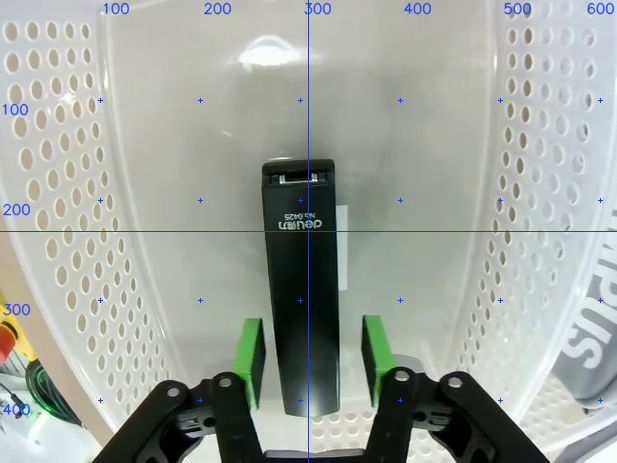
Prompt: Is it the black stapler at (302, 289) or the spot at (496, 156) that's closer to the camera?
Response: the black stapler at (302, 289)

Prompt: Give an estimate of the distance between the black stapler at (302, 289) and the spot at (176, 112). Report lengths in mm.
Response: about 97 millimetres

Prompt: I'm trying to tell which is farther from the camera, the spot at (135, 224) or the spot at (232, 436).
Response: the spot at (135, 224)

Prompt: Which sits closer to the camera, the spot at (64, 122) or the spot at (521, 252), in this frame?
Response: the spot at (64, 122)

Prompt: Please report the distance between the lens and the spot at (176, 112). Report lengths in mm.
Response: about 145 millimetres

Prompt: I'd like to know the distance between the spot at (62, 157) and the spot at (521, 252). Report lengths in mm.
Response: about 205 millimetres

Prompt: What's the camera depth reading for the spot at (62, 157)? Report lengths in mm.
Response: about 113 millimetres

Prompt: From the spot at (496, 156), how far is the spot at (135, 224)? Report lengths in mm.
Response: about 189 millimetres

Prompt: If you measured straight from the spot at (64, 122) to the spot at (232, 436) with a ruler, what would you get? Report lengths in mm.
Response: about 129 millimetres

